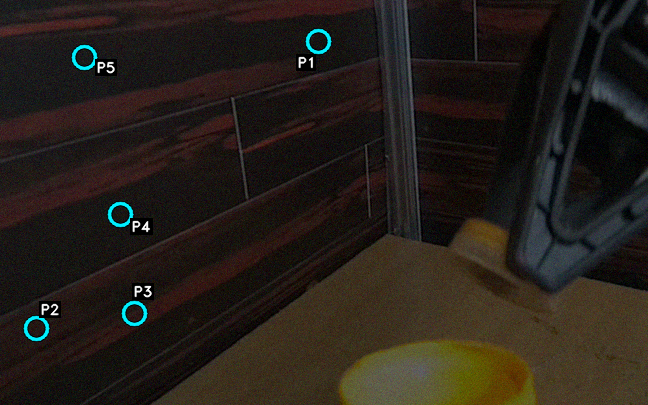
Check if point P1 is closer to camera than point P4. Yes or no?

no

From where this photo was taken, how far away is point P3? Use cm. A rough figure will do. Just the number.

56

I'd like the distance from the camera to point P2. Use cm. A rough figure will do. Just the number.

50

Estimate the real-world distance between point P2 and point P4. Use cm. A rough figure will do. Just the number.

11

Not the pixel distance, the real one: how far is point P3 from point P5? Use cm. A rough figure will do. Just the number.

22

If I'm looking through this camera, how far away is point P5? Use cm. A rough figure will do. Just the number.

49

